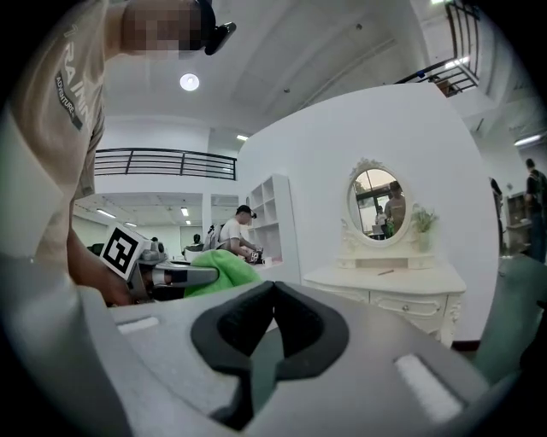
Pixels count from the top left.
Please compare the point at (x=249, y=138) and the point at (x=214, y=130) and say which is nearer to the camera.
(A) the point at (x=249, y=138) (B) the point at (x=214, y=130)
A

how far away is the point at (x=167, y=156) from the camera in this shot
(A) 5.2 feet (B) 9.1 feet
B

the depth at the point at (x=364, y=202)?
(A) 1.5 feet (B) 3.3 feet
B

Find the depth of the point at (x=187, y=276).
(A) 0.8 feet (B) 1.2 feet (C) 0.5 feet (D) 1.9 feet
C

